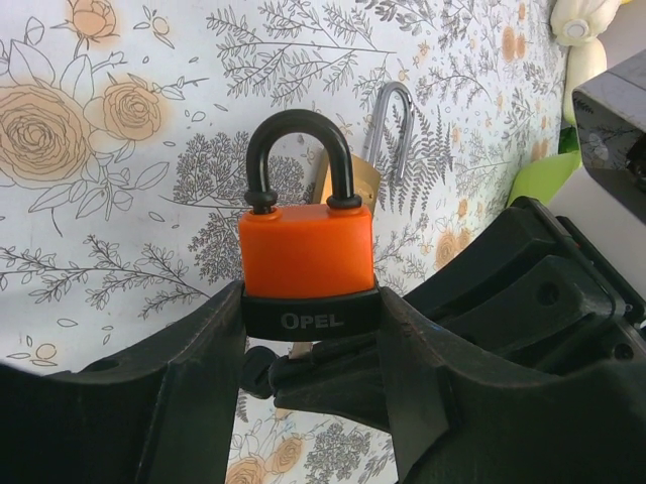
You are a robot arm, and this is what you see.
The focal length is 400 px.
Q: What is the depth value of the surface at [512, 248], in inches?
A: 5.6 in
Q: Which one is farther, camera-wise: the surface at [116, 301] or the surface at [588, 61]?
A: The surface at [588, 61]
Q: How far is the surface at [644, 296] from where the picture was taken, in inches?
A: 5.0 in
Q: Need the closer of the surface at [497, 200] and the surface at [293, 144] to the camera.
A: The surface at [293, 144]
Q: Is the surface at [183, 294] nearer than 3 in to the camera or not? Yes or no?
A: No
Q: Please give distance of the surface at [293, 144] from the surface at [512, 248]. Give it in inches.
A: 6.1 in
